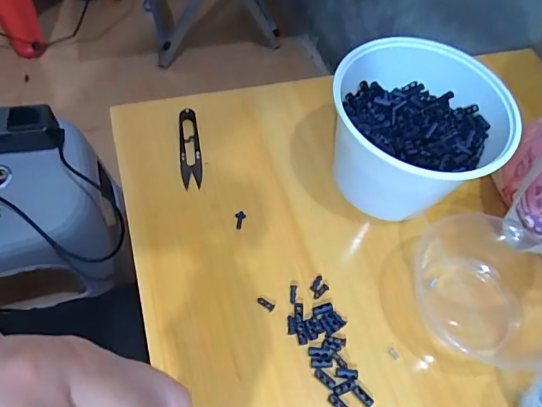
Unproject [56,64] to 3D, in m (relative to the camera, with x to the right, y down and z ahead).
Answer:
(-0.575, -0.371, 1.162)

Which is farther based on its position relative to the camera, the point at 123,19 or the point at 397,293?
the point at 123,19

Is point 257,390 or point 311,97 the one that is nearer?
point 257,390

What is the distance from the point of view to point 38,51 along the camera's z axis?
114.4cm

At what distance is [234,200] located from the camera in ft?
1.45

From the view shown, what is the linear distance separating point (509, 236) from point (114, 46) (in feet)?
3.91

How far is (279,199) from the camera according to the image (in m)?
0.45

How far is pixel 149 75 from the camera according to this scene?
3.924 feet

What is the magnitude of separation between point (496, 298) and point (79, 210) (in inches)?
22.49

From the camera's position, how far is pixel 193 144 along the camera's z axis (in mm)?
480

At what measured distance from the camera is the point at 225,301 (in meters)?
0.39

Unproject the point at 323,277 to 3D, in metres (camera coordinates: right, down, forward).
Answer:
(0.050, 0.071, 0.406)

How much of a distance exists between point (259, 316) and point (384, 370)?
11.8cm

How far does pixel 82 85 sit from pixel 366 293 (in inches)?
42.23

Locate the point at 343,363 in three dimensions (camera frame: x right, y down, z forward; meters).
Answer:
(0.062, 0.137, 0.364)

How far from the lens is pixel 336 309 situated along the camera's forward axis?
0.39 m

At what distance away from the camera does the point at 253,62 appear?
1.35 m

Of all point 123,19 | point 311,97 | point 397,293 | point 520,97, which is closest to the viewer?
point 397,293

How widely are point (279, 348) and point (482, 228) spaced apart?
0.22m

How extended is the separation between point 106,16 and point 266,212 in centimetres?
109.7

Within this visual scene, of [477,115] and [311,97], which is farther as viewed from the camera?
[311,97]

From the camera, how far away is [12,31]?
1091mm

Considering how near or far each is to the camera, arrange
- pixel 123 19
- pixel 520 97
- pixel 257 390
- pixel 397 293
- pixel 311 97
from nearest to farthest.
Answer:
pixel 257 390
pixel 397 293
pixel 311 97
pixel 520 97
pixel 123 19
